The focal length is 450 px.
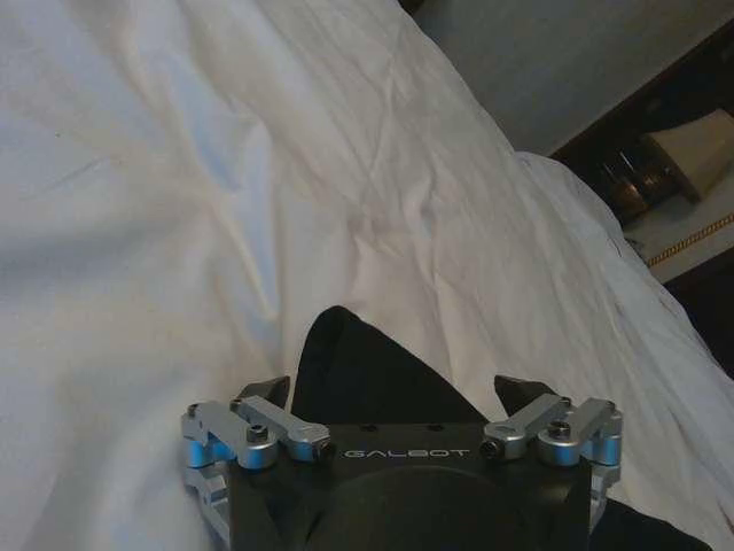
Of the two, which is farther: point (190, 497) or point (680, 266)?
point (680, 266)

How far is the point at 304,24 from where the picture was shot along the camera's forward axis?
489 millimetres

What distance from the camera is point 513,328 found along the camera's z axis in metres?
0.480

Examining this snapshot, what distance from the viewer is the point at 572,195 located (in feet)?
4.454

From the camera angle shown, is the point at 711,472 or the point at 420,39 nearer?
the point at 711,472

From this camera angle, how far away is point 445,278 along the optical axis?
409 millimetres

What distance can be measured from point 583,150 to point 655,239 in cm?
126.4

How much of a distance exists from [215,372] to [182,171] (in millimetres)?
108

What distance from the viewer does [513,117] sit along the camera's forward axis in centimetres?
340.2

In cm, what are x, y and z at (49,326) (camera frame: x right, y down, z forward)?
(-10.4, 1.5, 14.6)

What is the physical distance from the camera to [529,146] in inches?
138.24

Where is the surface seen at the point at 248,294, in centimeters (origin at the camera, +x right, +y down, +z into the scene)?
(-5.6, 0.6, 21.1)

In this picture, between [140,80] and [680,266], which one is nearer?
[140,80]

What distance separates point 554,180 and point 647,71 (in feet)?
8.064

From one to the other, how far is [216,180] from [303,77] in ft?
0.604

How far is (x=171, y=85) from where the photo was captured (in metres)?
0.249

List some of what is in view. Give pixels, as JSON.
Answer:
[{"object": "black cloth", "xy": [360, 367]}]

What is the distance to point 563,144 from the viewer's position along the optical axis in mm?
3510
